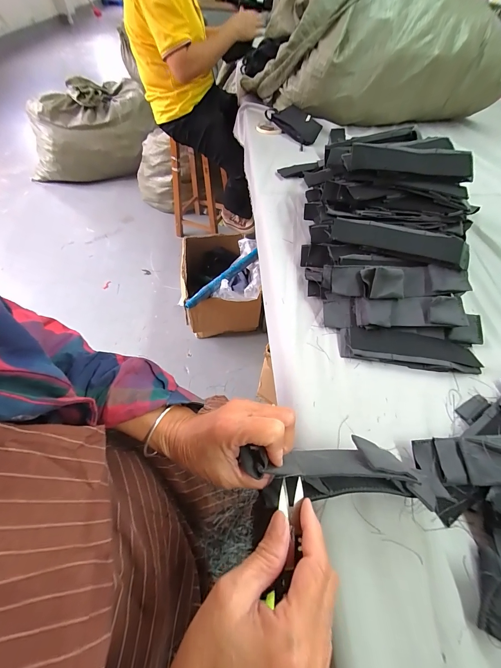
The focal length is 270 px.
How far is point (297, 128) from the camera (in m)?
0.861
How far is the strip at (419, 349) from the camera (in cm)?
39.7
